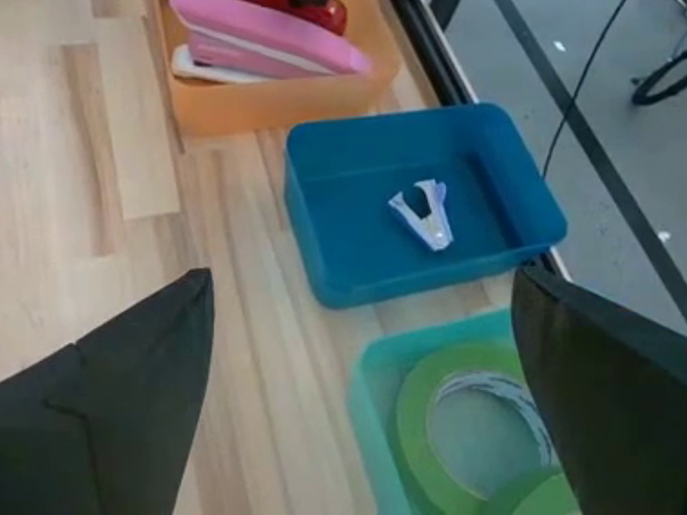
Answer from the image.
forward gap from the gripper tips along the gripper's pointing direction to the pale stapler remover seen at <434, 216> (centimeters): 33.1
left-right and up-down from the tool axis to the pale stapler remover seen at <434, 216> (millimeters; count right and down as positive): (83, 124)
